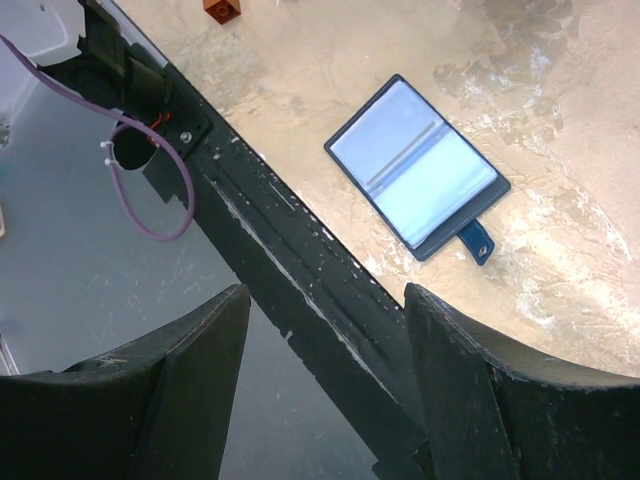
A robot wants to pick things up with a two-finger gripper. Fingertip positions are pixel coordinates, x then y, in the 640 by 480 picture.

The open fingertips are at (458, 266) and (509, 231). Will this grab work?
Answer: Yes

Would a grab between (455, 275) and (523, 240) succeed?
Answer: Yes

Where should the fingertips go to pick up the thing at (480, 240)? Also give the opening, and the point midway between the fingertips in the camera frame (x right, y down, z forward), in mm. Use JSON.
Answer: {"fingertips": [[459, 260], [503, 232]], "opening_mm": 42, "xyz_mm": [130, 1, 333]}

